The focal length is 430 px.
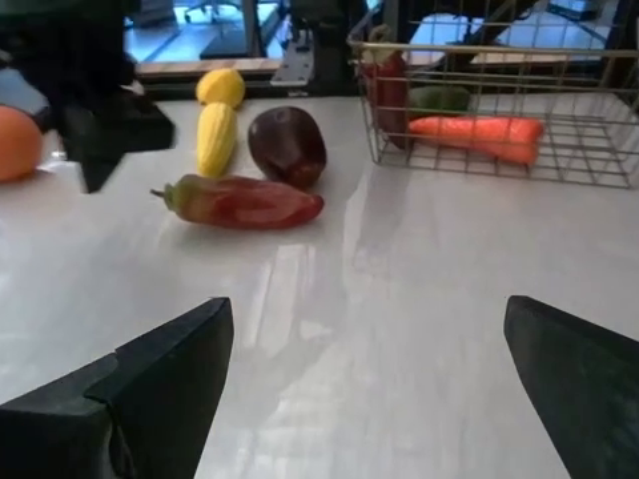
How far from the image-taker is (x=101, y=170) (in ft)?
1.039

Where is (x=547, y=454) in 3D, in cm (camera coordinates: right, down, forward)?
(11.2, 10.6, 20.7)

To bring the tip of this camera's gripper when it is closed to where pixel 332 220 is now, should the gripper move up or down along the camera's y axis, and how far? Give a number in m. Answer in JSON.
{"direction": "up", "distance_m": 0.036}

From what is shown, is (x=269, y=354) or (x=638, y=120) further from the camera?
(x=638, y=120)

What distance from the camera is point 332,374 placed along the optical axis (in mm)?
251

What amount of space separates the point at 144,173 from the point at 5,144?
13.0cm

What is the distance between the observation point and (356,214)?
370 millimetres

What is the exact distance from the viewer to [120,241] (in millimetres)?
362

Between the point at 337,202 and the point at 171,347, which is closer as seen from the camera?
the point at 171,347

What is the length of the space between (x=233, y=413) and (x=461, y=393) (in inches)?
4.97

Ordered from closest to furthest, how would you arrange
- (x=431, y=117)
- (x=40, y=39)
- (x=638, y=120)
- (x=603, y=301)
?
(x=40, y=39), (x=603, y=301), (x=431, y=117), (x=638, y=120)

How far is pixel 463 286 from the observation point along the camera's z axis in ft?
0.976

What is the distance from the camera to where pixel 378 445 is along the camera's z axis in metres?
0.217

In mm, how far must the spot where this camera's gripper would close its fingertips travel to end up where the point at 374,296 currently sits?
190

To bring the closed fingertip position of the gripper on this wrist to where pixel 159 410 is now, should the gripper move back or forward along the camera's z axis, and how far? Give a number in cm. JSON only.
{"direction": "back", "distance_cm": 3.7}

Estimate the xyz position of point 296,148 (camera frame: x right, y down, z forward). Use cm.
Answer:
(-2.0, -7.9, 37.7)

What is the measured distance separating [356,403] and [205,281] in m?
0.145

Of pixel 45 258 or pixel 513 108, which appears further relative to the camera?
pixel 513 108

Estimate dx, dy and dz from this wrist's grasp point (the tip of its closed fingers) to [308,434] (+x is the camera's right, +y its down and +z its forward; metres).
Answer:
(-0.018, 0.082, 0.115)

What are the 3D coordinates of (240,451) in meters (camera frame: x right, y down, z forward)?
(-0.040, 0.108, 0.219)

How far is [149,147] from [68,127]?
0.050 metres

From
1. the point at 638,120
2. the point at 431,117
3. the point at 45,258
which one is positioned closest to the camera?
the point at 45,258

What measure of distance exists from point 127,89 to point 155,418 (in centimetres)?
26.3

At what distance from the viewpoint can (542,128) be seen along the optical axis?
38.8cm

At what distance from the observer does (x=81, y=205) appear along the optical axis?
16.06 inches

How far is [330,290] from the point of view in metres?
0.303

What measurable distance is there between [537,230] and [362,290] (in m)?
0.154
